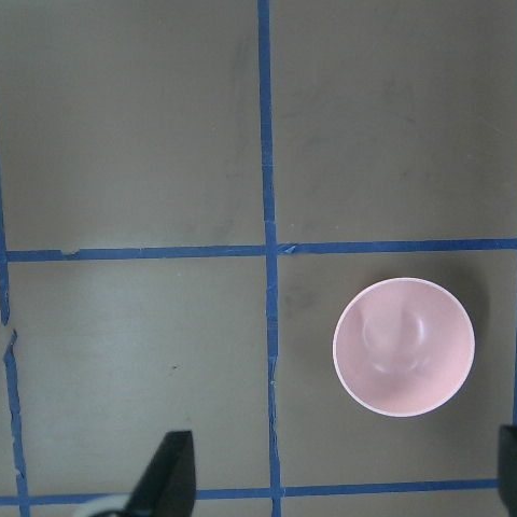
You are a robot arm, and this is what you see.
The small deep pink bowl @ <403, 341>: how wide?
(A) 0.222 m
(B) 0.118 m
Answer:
B
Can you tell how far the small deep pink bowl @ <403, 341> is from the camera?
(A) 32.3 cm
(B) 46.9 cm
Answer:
B
